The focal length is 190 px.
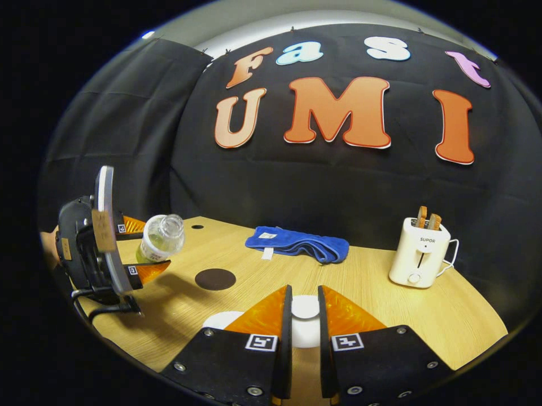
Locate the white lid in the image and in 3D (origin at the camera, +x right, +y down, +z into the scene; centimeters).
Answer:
(306, 309), at (2.1, 8.3, 10.3)

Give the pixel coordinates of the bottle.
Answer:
[161, 238]

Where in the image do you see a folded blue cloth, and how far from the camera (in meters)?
(298, 243), 0.520 meters

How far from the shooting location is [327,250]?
472 mm

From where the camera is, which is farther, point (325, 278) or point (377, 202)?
point (377, 202)

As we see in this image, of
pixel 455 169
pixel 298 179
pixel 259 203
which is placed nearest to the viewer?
pixel 455 169

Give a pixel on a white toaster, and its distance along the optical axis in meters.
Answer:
(419, 254), 0.255 meters

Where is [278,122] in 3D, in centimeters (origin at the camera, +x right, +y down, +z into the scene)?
(1.4, -32.6, 59.0)

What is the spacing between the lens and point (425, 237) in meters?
0.25

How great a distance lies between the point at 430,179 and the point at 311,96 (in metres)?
0.49

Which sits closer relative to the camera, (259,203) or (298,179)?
(298,179)

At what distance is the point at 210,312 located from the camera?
0.838 ft

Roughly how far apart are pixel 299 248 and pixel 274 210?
0.665 ft

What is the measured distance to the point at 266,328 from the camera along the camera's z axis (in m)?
0.08

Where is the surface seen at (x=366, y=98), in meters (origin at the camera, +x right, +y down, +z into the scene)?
(0.275, -0.375, 0.415)

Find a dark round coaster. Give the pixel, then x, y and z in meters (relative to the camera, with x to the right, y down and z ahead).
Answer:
(214, 279), at (-0.138, 0.197, 0.373)

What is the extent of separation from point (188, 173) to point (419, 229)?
1.00 metres

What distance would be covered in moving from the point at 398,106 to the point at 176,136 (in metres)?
1.14

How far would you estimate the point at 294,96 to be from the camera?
543mm

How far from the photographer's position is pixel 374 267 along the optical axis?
0.41 metres

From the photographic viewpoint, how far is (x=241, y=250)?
0.54 meters

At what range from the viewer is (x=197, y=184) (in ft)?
2.81

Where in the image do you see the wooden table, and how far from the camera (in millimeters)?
(391, 315), 207 millimeters
